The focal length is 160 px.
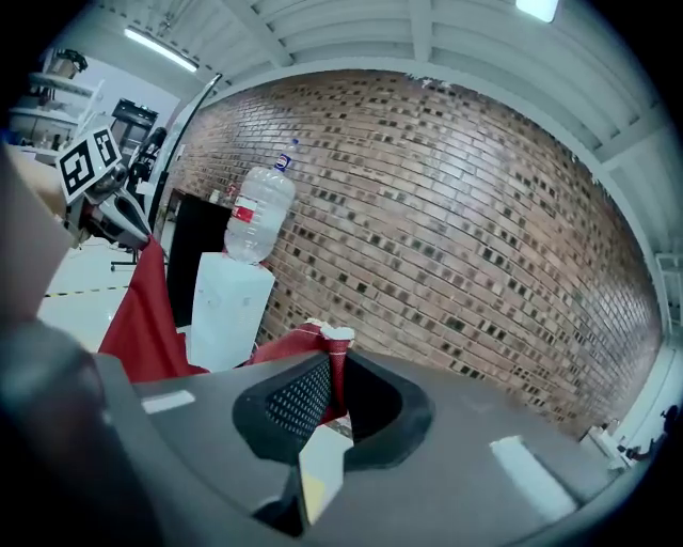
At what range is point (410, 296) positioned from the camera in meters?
0.724

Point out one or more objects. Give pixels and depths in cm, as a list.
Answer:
- fabric (338,372): 10.1 cm

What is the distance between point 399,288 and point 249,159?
4.758 ft

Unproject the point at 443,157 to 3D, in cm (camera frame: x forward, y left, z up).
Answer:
(63.7, -52.5, 57.1)

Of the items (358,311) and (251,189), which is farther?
(358,311)

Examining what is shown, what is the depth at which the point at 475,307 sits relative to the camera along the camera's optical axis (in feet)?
2.039

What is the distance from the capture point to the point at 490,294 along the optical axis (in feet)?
1.955

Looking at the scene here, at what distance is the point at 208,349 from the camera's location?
26.24 inches

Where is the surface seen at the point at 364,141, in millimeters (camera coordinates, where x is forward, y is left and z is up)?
(764, -140, 725)

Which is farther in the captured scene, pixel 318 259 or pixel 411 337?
pixel 318 259

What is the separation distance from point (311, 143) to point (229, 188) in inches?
30.07

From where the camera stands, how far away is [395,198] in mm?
729

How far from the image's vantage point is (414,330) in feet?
2.365

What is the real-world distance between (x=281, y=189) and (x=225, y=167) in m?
1.138

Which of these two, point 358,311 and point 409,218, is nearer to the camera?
point 409,218

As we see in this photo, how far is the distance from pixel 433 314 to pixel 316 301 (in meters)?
0.609

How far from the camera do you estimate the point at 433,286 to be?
0.687 meters

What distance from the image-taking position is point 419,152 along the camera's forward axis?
26.52 inches
